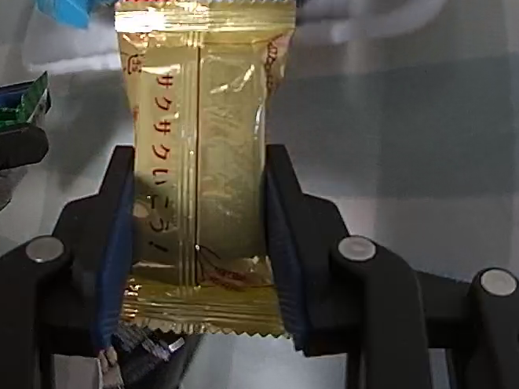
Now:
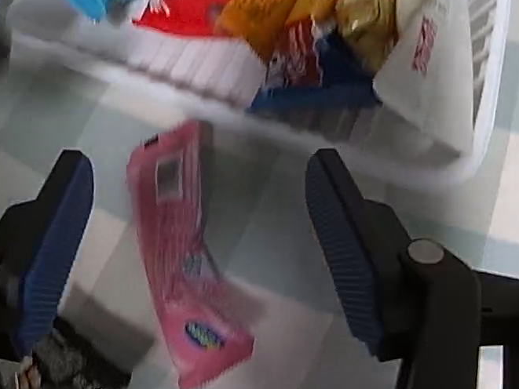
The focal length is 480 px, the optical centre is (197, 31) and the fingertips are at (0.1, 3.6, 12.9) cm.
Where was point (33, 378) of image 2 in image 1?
[111, 356]
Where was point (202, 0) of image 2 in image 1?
out of view
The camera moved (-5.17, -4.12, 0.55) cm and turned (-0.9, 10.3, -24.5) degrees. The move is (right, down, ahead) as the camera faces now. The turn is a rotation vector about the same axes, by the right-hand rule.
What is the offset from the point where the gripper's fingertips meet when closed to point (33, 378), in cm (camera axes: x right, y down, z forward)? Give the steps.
In image 1: (111, 356)
Lens distortion: large, but it mostly cancels out here
Corrected for the turn = (111, 356) rotated by (0.9, -10.3, 24.5) degrees = (-116, 282)
Disparity in x = -116 - 33 = -149 px
Pixels from centre = -116 - 197 = -313 px
Depth = (focal length × move right - pixels from centre × move ahead) / disparity = (480 × (-5.17) - (-313) × 0.55) / (-149) = (-2481.6 - (-172.15)) / (-149) = -2309.45 / (-149) = 15.5 cm
Right of the camera ≈ -7.0 cm
Down from the camera ≈ 14.7 cm
From the fingertips = (right, down, depth) - fingertips = (-7.0, 14.7, 15.5) - (0.1, 3.6, 12.9) = (-7.1, 11.1, 2.6) cm
If I closed now, would that point be between the fingertips? no
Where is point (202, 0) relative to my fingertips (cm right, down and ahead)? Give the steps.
In image 1: out of view, so can't triangulate
Estimated depth ≈ 24.0 cm
Right of the camera = (x - centre x) × depth / focal length = (202 - 197) × 24.0 / 480 = 0.2 cm
Down from the camera = (y - centre y) × depth / focal length = (0 - 31) × 24.0 / 480 = -1.6 cm
From the fingertips = (right, down, depth) - fingertips = (0.2, -1.6, 24.0) - (0.1, 3.6, 12.9) = (0.1, -5.2, 11.1) cm
If I closed now, would that point be between the fingertips? no
